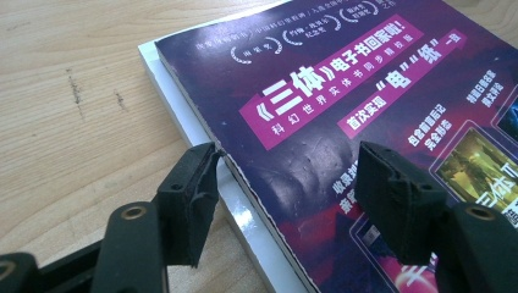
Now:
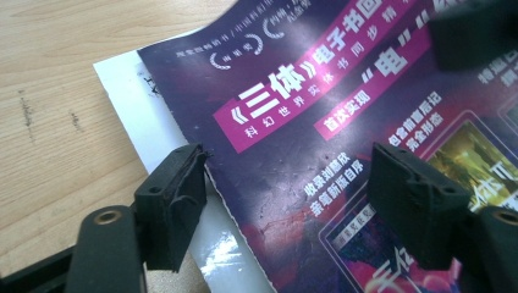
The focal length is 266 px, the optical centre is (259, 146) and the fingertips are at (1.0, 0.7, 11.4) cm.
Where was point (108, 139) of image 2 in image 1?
[151, 120]
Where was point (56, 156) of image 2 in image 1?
[105, 134]
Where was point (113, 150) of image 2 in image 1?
[156, 130]
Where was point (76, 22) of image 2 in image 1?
[115, 3]
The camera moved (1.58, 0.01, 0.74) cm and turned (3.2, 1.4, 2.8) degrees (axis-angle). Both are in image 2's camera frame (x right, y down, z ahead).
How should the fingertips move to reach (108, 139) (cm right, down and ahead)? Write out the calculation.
Same point in image 1: (151, 120)
Lens distortion: small
Corrected for the turn = (151, 120) rotated by (-3.2, -1.4, -2.8) degrees = (143, 140)
Shift in x = 143 - 108 = 35 px
Pixels from centre = 143 - 259 = -116 px
Depth = (focal length * move right - pixels from centre * move ahead) / shift = (266 * 1.58 - (-116) * 0.74) / 35 = (420.28 - (-85.84)) / 35 = 506.12 / 35 = 14.5 cm
Right of the camera = (x - centre x) * depth / focal length = (108 - 259) * 14.5 / 266 = -8.2 cm
Down from the camera = (y - centre y) * depth / focal length = (139 - 146) * 14.5 / 266 = -0.4 cm
From the fingertips = (right, down, depth) - fingertips = (-8.2, -0.4, 14.5) - (1.0, 0.7, 11.4) = (-9.2, -1.1, 3.1) cm
Would closing now pinch that exact spot? no
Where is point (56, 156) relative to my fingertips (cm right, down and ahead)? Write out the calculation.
Same point in image 1: (105, 134)
Lens distortion: small
Corrected for the turn = (105, 134) rotated by (-3.2, -1.4, -2.8) degrees = (96, 157)
Shift in x = 96 - 56 = 40 px
Pixels from centre = 96 - 259 = -163 px
Depth = (focal length * move right - pixels from centre * move ahead) / shift = (266 * 1.58 - (-163) * 0.74) / 40 = (420.28 - (-120.62)) / 40 = 540.9 / 40 = 13.5 cm
Right of the camera = (x - centre x) * depth / focal length = (56 - 259) * 13.5 / 266 = -10.3 cm
Down from the camera = (y - centre y) * depth / focal length = (156 - 146) * 13.5 / 266 = 0.5 cm
From the fingertips = (right, down, depth) - fingertips = (-10.3, 0.5, 13.5) - (1.0, 0.7, 11.4) = (-11.3, -0.2, 2.1) cm
Would closing now pinch that exact spot? no
